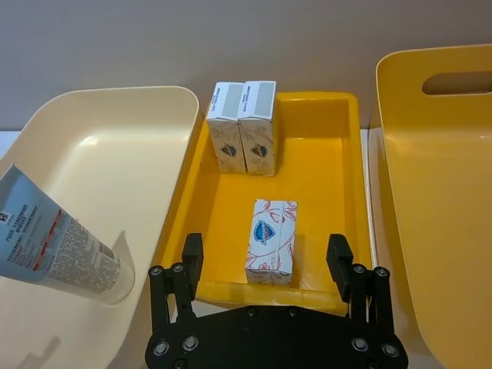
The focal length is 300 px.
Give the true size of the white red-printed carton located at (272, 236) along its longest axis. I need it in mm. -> It's 65 millimeters long.
